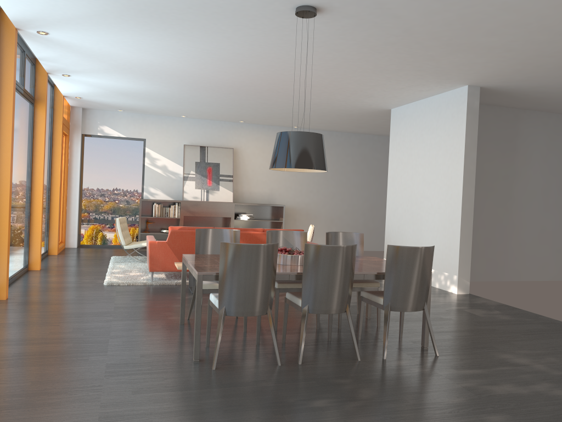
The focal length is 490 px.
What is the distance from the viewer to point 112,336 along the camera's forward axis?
4.43 metres

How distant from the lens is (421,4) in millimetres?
4426

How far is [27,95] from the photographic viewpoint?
7.17 metres

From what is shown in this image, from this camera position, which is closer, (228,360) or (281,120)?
(228,360)

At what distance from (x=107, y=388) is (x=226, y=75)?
17.2 feet

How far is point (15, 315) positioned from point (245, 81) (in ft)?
15.3

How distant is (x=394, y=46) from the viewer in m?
5.68

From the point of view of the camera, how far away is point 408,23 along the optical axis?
4914 mm

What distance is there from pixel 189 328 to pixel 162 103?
6323mm

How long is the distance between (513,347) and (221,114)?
8.02 metres

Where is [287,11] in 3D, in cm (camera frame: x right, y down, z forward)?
(6, -190, 474)

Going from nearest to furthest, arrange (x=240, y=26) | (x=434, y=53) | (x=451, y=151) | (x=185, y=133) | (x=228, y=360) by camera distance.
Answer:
(x=228, y=360)
(x=240, y=26)
(x=434, y=53)
(x=451, y=151)
(x=185, y=133)

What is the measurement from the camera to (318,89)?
8068 millimetres

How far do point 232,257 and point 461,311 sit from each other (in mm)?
3724

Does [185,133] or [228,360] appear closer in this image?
[228,360]

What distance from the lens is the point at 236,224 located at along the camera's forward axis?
12005 millimetres

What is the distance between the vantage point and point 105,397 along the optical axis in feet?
10.2

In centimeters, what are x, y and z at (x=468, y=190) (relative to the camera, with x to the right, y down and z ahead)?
(283, -24, 736)

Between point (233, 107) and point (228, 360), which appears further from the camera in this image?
point (233, 107)

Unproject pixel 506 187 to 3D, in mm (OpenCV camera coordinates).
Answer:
(4090, -346, 8835)

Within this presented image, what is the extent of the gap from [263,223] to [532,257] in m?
6.04

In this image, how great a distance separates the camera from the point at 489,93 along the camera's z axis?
306 inches

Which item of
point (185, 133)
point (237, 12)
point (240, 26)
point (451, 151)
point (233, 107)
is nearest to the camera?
point (237, 12)
